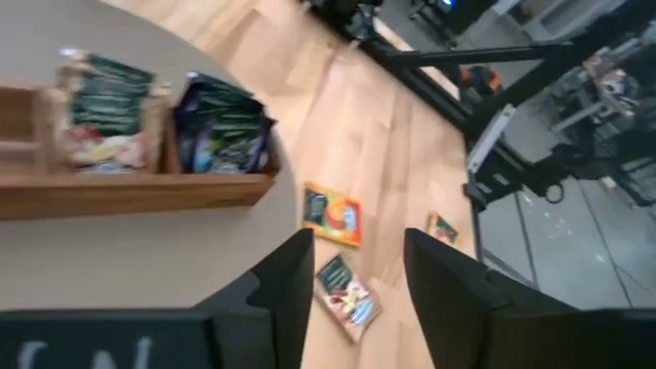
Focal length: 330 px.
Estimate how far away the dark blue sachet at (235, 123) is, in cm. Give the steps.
Actual span ~ 7.7 cm
Opposite edges: (174, 123), (272, 123)
Span in pixels = 272 - 174 = 98 px
Depth = focal length * actual span / span in pixels = 330 * 7.7 / 98 = 25.9 cm
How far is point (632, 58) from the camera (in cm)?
416.0
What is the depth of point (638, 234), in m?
4.475
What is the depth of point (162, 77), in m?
0.338
